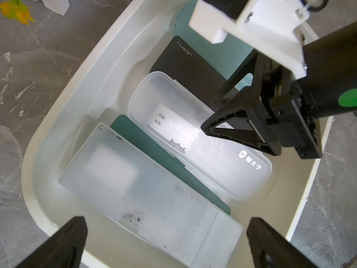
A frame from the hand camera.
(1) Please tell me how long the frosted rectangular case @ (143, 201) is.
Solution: About 20.8 centimetres.
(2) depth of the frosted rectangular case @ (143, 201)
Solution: About 18.7 centimetres.
